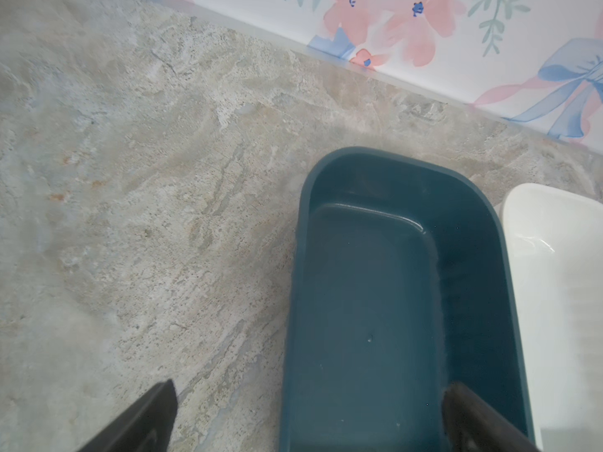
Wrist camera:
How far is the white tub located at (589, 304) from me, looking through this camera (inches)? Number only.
10.8
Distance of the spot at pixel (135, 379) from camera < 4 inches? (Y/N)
N
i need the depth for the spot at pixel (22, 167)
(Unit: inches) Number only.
8.1
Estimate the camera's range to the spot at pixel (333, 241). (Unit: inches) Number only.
9.5
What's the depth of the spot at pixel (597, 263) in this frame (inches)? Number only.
10.7
